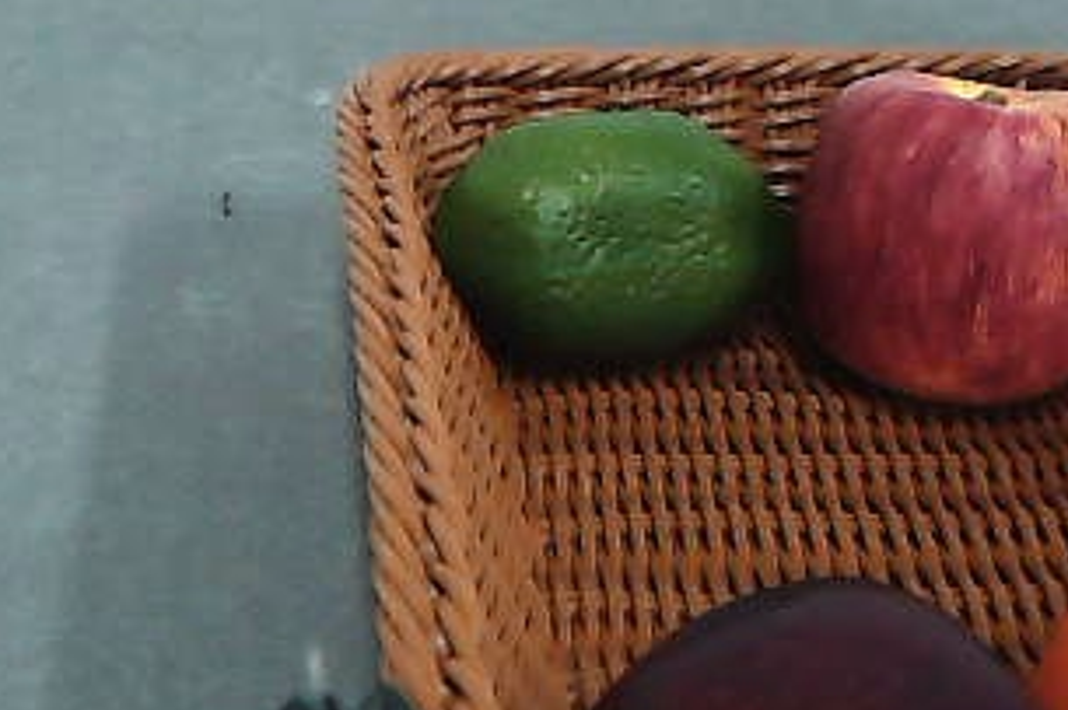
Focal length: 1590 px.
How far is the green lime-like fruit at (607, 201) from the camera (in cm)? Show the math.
Real size: about 5.9 cm
Opposite edges: (607, 110), (607, 368)
Apparent size = 368 - 110 = 258 px
Depth = focal length * real size / apparent size = 1590 * 5.9 / 258 = 36.4 cm
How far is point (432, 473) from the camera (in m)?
0.250
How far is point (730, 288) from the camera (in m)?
0.356
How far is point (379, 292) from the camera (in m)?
0.301
